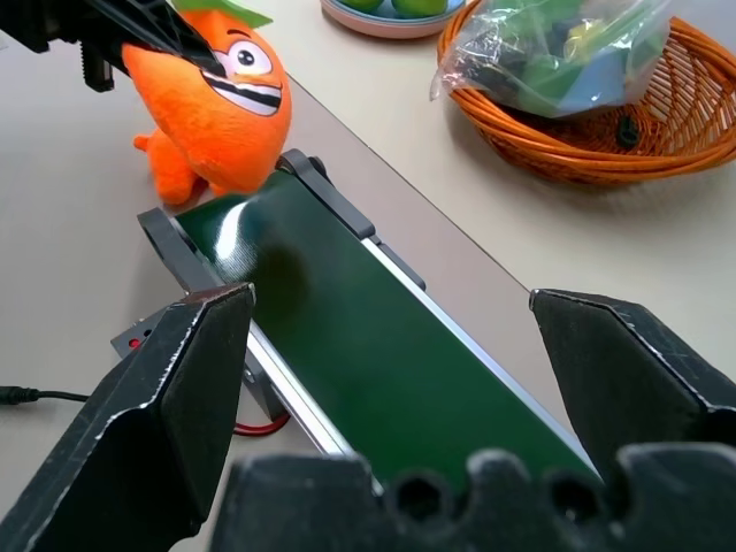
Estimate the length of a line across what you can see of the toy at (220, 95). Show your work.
Physical size ~ 6.2 cm
Opposite edges: (147, 107), (287, 85)
Size in the image = sqrt((287 - 147)**2 + (107 - 85)**2) = 142 px
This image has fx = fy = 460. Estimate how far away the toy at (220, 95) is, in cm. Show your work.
Depth = focal length * physical size / size in the image = 460 * 6.2 / 142 = 20.1 cm
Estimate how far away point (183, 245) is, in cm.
25.0
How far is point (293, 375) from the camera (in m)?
0.211
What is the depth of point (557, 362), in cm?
9.3
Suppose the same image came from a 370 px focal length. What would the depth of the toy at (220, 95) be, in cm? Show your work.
Depth = focal length * physical size / size in the image = 370 * 6.2 / 142 = 16.2 cm
